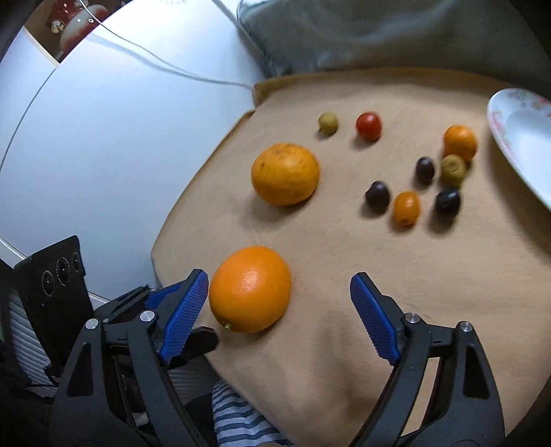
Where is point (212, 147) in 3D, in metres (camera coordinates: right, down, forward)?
(-0.126, -0.137, 0.388)

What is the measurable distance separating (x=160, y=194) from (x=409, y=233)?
381mm

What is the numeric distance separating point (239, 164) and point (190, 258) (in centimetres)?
16.4

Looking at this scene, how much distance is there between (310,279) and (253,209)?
117mm

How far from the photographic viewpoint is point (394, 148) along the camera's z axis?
7.39 inches

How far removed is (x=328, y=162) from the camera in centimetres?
23.1

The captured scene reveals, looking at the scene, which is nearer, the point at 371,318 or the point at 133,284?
the point at 371,318

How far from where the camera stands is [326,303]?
0.154 metres

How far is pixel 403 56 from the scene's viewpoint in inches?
7.44

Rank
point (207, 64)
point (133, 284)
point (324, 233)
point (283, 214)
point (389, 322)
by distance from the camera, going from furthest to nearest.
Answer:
1. point (133, 284)
2. point (207, 64)
3. point (283, 214)
4. point (324, 233)
5. point (389, 322)

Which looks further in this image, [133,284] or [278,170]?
[133,284]

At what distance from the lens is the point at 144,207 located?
1.085ft

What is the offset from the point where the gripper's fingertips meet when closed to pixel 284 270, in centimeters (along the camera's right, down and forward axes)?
(0.5, 0.5, 3.2)

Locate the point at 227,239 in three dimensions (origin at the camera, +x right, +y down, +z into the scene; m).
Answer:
(-0.061, 0.027, 0.256)

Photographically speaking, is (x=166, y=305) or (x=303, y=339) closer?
(x=166, y=305)

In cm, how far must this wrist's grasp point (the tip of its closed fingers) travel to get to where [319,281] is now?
5.4

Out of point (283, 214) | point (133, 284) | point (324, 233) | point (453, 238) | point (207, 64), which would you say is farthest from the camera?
point (133, 284)

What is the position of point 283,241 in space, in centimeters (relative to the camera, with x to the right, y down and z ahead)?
(0.7, 2.4, 20.9)

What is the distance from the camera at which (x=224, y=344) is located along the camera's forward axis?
0.182 m

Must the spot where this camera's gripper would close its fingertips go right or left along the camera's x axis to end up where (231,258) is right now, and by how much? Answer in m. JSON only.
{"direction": "left", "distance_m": 0.037}

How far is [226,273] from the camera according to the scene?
0.151 meters

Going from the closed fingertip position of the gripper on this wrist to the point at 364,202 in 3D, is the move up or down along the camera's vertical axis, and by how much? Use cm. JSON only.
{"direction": "up", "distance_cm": 5.0}

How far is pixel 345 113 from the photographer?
25.4cm

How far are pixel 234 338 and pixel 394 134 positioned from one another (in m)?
0.271

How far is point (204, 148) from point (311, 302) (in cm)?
34.0

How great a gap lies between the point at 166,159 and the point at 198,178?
74 mm

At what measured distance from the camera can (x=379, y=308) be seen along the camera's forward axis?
0.250 ft
